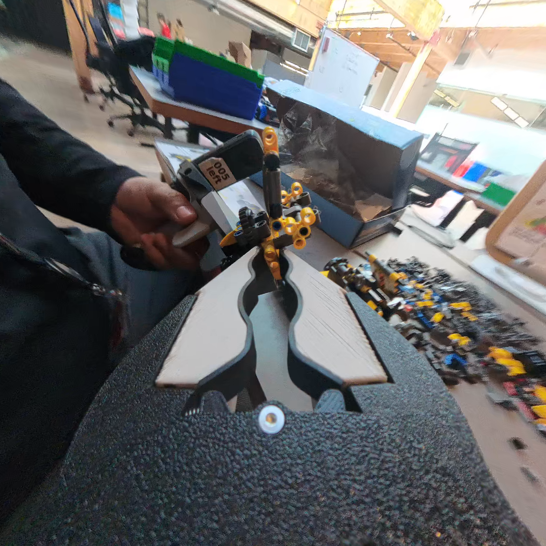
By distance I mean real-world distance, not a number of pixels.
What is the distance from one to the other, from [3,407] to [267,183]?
185mm

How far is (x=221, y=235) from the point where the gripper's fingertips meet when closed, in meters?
0.106

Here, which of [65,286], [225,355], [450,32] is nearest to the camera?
[225,355]

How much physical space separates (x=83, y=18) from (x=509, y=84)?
24.604ft

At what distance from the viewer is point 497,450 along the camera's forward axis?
205 millimetres

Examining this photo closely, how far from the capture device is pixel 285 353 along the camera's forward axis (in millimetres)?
215

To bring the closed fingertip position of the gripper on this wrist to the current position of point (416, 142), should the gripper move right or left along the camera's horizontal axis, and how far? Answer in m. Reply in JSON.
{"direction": "right", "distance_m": 0.215}

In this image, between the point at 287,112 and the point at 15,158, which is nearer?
the point at 15,158

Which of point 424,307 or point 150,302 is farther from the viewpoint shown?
point 424,307

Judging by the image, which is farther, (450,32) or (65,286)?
(450,32)

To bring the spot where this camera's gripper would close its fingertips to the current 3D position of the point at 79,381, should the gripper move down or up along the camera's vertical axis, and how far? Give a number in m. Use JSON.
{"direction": "down", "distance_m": 0.096}

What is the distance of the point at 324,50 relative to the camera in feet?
8.031

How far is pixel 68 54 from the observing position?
4870 millimetres

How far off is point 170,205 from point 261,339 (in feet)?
0.499

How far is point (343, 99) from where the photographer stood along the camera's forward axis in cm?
289.3

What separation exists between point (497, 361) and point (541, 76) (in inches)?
281.82

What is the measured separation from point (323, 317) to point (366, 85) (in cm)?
387.3

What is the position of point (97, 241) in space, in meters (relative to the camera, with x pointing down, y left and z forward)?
(-0.050, 0.274, 0.357)

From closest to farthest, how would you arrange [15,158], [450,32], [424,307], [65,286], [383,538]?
[383,538] → [65,286] → [15,158] → [424,307] → [450,32]

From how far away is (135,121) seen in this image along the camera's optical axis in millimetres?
2758

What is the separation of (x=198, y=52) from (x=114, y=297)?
72.5 centimetres

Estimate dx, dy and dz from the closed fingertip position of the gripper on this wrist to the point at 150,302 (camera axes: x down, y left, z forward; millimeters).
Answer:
(54, 165, 157)

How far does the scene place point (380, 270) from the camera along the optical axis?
0.821 ft

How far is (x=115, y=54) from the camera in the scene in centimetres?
110.6

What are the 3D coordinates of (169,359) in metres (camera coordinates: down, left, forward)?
(0.026, 0.031, 0.069)

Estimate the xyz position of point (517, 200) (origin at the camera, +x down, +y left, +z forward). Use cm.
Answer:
(-13.9, -46.8, 43.8)

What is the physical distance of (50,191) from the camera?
24.3cm
